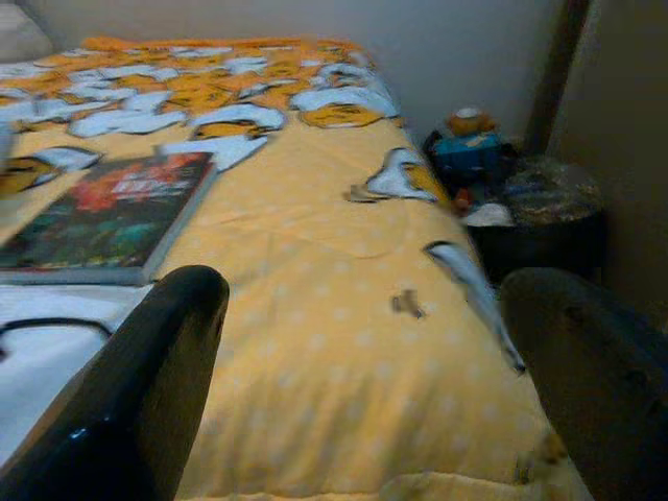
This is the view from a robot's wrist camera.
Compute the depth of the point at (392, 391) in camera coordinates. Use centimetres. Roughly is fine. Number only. 27
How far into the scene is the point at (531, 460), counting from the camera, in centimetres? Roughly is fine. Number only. 29
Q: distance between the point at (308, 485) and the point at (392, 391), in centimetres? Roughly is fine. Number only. 8
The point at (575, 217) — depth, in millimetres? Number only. 974
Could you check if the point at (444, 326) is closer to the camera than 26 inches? Yes
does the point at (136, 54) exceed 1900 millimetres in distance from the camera No
